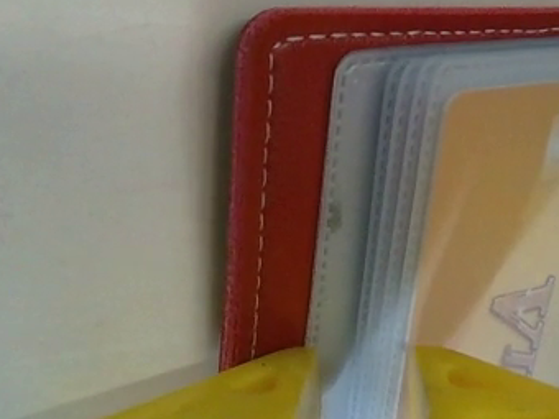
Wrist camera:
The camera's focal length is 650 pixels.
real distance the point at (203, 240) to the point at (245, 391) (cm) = 1.9
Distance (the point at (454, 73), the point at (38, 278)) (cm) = 5.5
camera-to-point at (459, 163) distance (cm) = 8.7
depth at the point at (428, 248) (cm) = 9.1
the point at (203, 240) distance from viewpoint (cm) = 8.5
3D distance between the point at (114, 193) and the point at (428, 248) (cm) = 4.3
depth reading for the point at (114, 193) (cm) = 7.6
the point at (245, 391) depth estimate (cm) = 8.1
